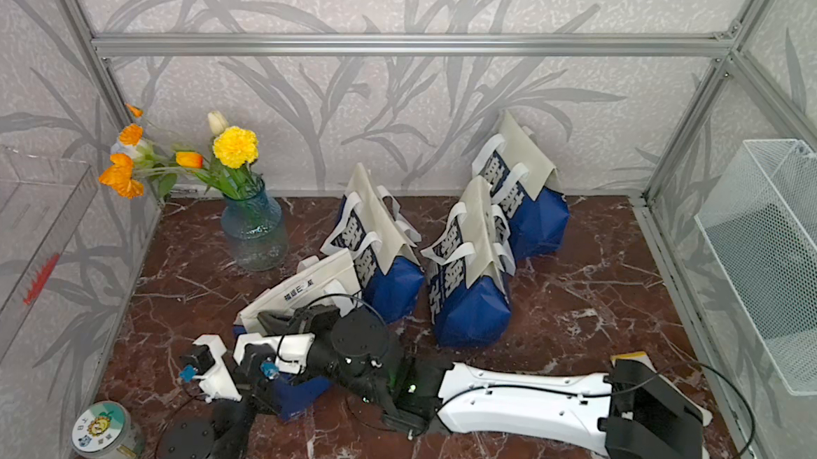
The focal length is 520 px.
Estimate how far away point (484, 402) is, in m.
0.537
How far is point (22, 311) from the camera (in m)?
0.654
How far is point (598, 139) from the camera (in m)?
1.168
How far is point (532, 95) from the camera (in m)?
1.071
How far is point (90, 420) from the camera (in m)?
0.801
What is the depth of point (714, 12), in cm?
93.6
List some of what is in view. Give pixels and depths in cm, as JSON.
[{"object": "artificial flower bouquet", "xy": [134, 159], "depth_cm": 93.2}, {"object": "blue glass vase", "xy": [254, 233], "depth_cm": 101.0}]
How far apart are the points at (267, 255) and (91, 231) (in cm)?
34.0
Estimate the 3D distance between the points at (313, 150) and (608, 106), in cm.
65.1
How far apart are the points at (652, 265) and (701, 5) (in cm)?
51.1
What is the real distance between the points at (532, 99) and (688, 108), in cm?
33.0
